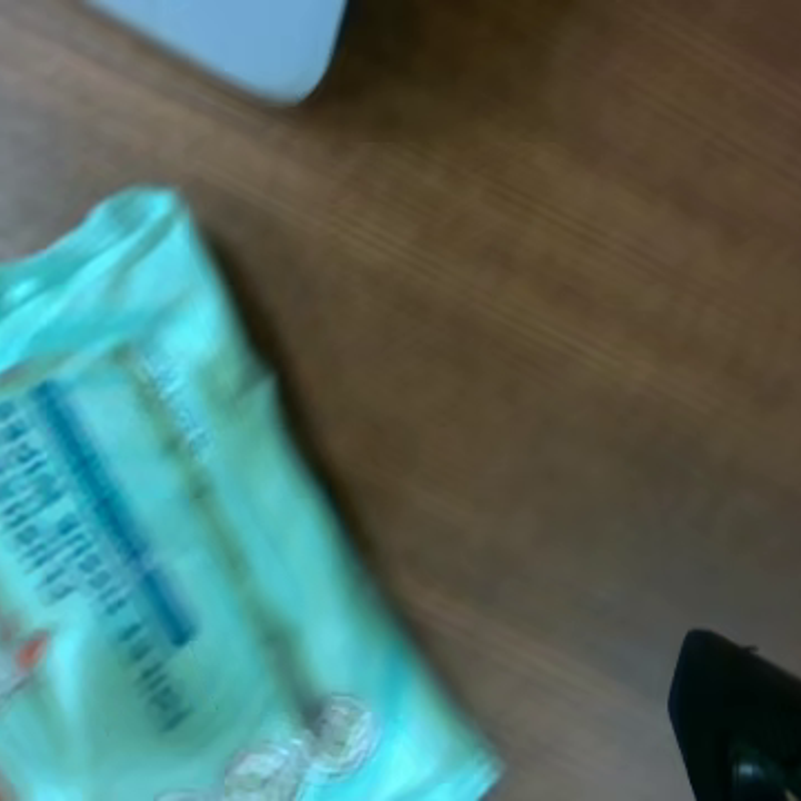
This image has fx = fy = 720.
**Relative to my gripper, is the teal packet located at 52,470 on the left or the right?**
left

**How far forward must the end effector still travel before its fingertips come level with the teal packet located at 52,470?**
3.0 cm

